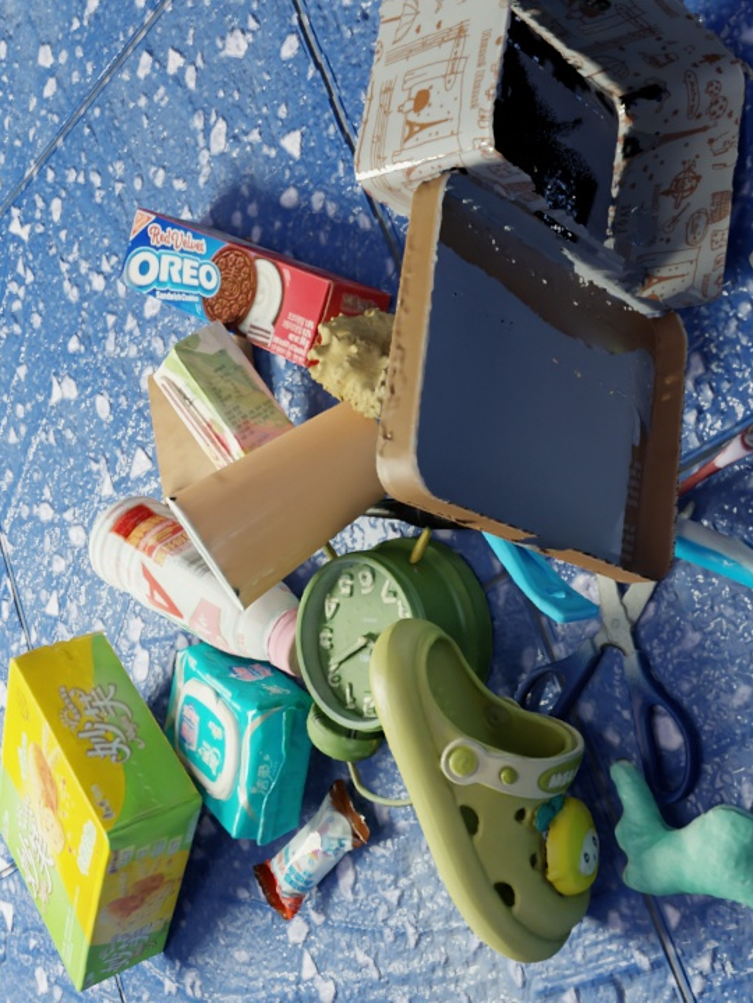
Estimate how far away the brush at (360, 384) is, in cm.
67.7
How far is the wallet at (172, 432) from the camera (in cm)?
88.6
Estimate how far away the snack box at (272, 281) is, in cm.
82.3
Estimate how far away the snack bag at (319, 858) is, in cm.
81.0
